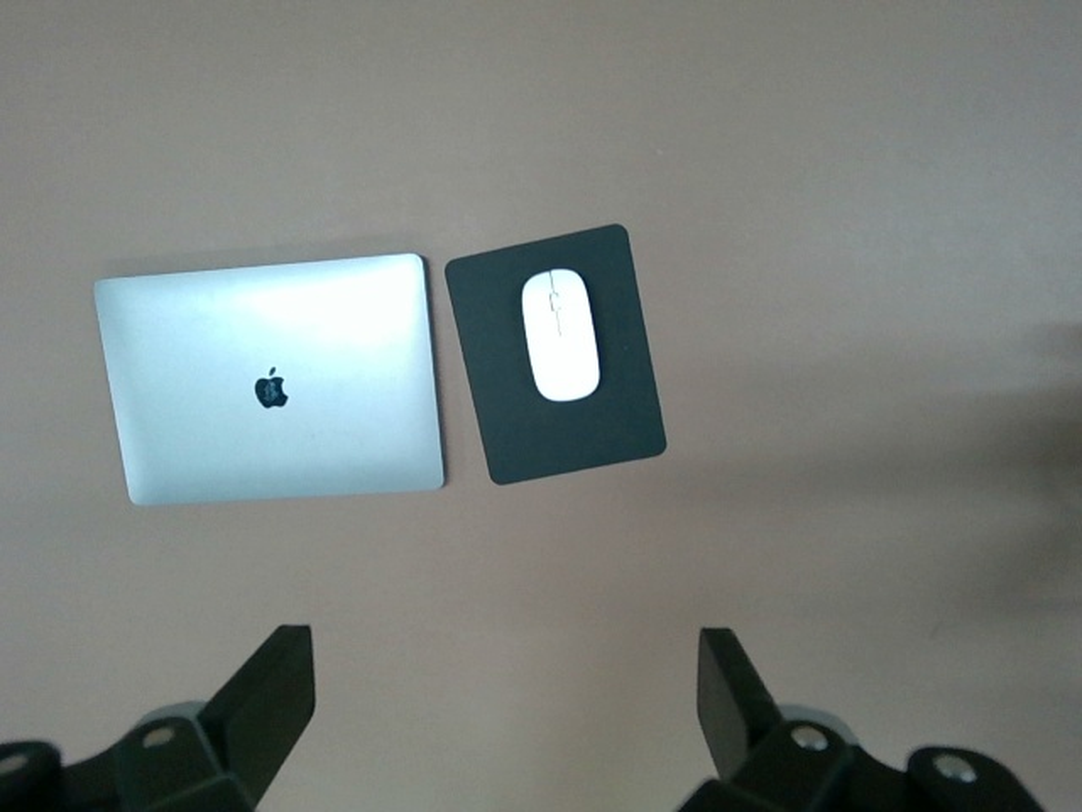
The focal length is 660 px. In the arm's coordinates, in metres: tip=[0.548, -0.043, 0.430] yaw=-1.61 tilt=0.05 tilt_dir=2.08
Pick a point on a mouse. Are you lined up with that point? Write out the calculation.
Mouse: pixel (562, 342)
Going straight down, the gripper lands at: (556, 427)
Offset right in the picture ≈ 0.007 m
Offset up in the picture ≈ 0.076 m
Picture right, in the arm's axes = (cos(yaw), sin(yaw)) = (cos(-1.61), sin(-1.61)) = (-0.039, -0.999)
Picture up, in the arm's axes = (-sin(yaw), cos(yaw)) = (0.999, -0.039)
Move = offset right × picture right + offset up × picture up = 0.007 × (-0.039, -0.999) + 0.076 × (0.999, -0.039) = (0.076, -0.010) m
New position = tip + move = (0.548, -0.043) + (0.076, -0.010) = (0.624, -0.053) m
Length of the move = √(0.076² + (-0.010)²) = 0.077 m
Lined up (within 0.02 m)? 0.077 ≥ 0.02, so no
